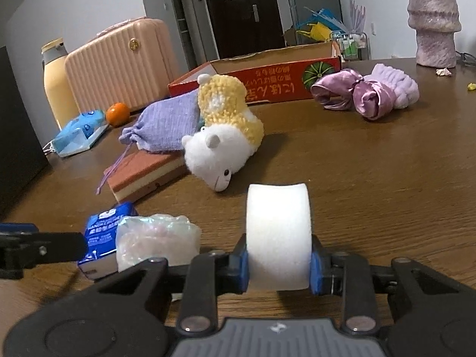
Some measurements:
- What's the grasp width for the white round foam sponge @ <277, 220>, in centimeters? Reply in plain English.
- The breadth of the white round foam sponge @ <277, 220> is about 2.7 centimeters.
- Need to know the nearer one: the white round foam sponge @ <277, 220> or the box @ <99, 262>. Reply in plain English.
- Of the white round foam sponge @ <277, 220> and the box @ <99, 262>, the shallower in depth is the white round foam sponge.
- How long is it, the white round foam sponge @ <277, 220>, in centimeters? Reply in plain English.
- The longest measurement of the white round foam sponge @ <277, 220> is around 4.8 centimeters.
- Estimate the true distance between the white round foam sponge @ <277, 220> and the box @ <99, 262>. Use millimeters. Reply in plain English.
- The white round foam sponge @ <277, 220> and the box @ <99, 262> sit about 175 millimeters from each other.
